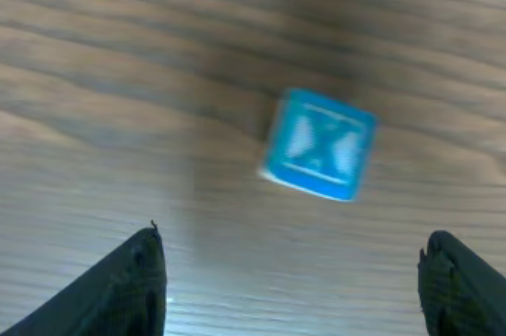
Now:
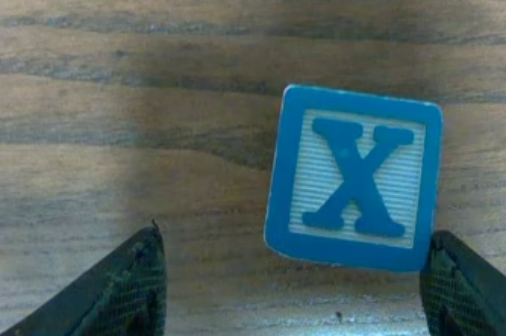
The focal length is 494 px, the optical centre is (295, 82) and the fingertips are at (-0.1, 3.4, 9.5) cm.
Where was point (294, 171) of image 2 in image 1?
[291, 133]
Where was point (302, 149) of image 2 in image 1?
[297, 121]
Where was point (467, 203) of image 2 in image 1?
[383, 187]
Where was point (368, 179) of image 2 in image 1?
[330, 145]
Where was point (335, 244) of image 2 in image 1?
[305, 176]
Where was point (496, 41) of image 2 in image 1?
[417, 94]
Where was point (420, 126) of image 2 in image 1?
[364, 125]
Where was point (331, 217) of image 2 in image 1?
[305, 161]
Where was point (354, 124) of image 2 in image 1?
[328, 116]
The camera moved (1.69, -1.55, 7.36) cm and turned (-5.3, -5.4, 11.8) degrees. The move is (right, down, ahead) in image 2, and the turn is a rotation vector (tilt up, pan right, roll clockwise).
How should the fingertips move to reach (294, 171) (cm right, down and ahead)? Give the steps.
Match in image 1: (291, 133)
Lens distortion: small
Corrected for the turn = (291, 133) rotated by (5.3, 5.4, -11.8) degrees = (343, 82)
Shift in y = 82 - 171 = -89 px
Pixels from centre = 82 - 82 = 0 px
Depth = (focal length × move down - pixels from centre × move ahead) / shift = (494 × (-1.55) - 0 × 7.36) / (-89) = (-765.7 - 0) / (-89) = -765.7 / (-89) = 8.6 cm
Right of the camera = (x - centre x) × depth / focal length = (294 - 295) × 8.6 / 494 = 0.0 cm
Down from the camera = (y - centre y) × depth / focal length = (171 - 82) × 8.6 / 494 = 1.5 cm
From the fingertips = (right, down, depth) - fingertips = (0.0, 1.5, 8.6) - (-0.1, 3.4, 9.5) = (0.1, -1.9, -0.9) cm
Would closing now pinch that exact spot? no
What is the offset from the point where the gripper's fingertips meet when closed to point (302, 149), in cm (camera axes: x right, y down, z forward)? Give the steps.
Match in image 1: (297, 121)
Lens distortion: small
Corrected for the turn = (297, 121) rotated by (5.3, 5.4, -11.8) degrees = (347, 70)
Shift in y = 70 - 149 = -79 px
Pixels from centre = 70 - 82 = -12 px
Depth = (focal length × move down - pixels from centre × move ahead) / shift = (494 × (-1.55) - (-12) × 7.36) / (-79) = (-765.7 - (-88.32)) / (-79) = -677.38 / (-79) = 8.6 cm
Right of the camera = (x - centre x) × depth / focal length = (302 - 295) × 8.6 / 494 = 0.1 cm
Down from the camera = (y - centre y) × depth / focal length = (149 - 82) × 8.6 / 494 = 1.2 cm
From the fingertips = (right, down, depth) - fingertips = (0.1, 1.2, 8.6) - (-0.1, 3.4, 9.5) = (0.2, -2.2, -0.9) cm
Would closing now pinch that exact spot? no
